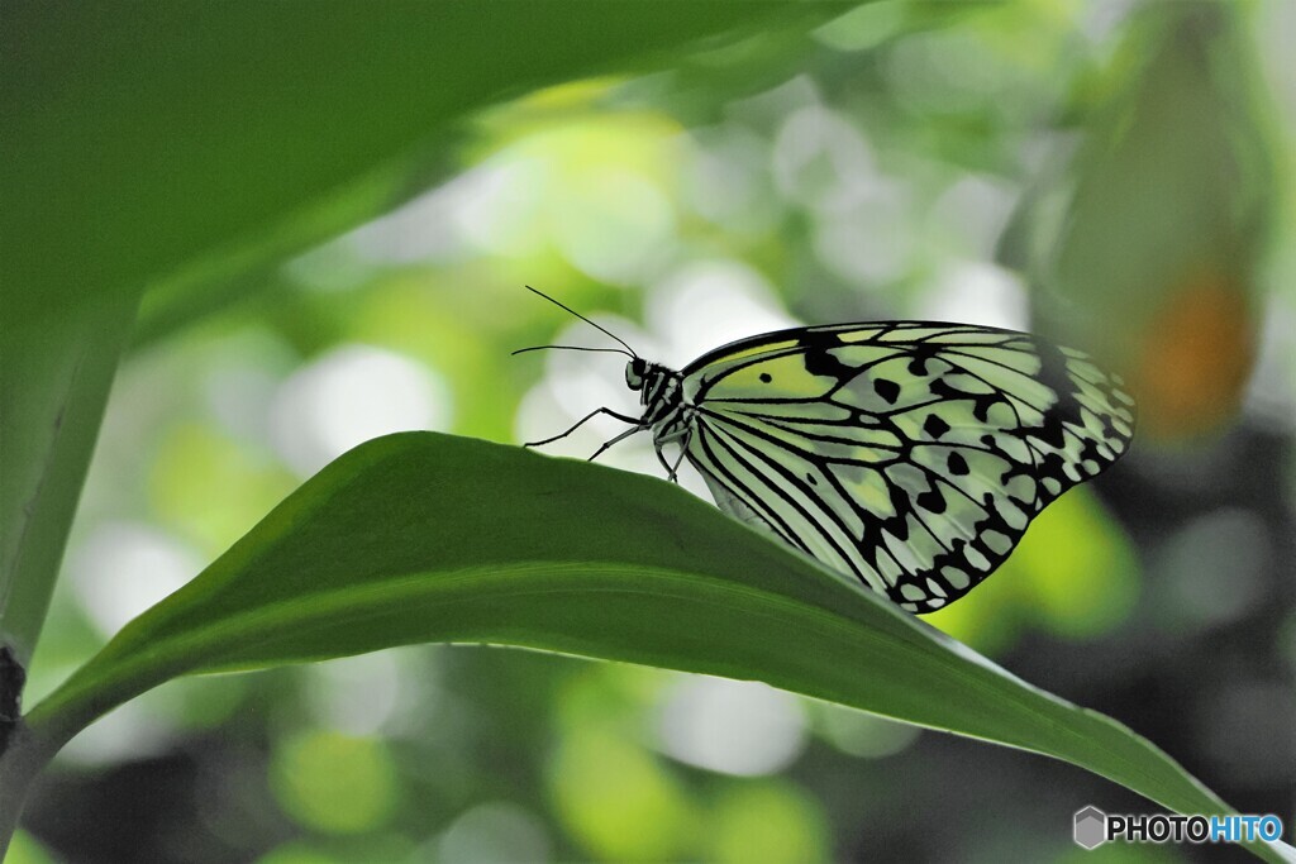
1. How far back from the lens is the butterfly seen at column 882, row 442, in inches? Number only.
8.9
